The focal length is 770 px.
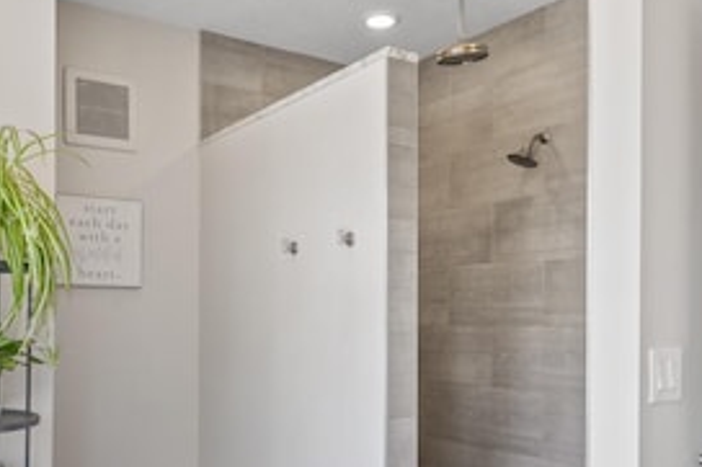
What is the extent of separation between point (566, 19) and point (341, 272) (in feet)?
5.37

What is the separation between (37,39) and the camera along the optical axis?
98.5 inches

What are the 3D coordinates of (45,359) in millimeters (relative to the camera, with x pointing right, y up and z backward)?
(-881, -363, -2123)

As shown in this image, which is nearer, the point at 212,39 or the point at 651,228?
the point at 651,228

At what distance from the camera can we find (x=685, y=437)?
1.86 meters

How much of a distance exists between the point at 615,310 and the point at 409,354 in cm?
85

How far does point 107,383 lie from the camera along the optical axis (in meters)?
3.41

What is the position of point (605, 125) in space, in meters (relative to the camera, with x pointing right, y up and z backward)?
(0.58, 0.24, -1.91)

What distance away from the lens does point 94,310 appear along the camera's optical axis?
11.2 feet

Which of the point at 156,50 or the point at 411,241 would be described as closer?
the point at 411,241

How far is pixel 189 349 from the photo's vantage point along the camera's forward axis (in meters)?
3.70

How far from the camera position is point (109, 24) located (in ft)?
11.9

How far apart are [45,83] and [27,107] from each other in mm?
102

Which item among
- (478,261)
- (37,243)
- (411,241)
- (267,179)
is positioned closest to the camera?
(37,243)

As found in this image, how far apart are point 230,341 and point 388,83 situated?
146cm

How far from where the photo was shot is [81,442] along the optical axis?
3.32 metres

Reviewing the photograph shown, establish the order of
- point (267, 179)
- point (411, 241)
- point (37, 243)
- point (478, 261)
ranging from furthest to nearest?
point (478, 261), point (267, 179), point (411, 241), point (37, 243)

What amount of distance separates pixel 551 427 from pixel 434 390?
2.54 ft

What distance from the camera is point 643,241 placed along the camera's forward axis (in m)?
1.82

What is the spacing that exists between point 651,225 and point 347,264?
44.3 inches

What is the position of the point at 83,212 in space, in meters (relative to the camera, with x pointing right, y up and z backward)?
(-1.21, 0.08, -3.43)

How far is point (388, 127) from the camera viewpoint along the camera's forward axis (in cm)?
258
